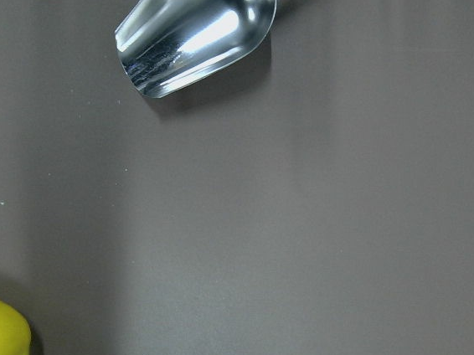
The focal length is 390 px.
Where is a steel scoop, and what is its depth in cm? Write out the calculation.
Location: (175, 42)
Edges: (117, 48), (255, 48)
Size in pixels = 255 - 117 = 138 px
Physical size ≈ 11.9 cm
Depth = focal length * physical size / size in pixels = 390 * 11.9 / 138 = 33.6 cm
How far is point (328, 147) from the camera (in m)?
0.370
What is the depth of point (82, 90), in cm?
35.9
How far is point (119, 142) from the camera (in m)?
0.362
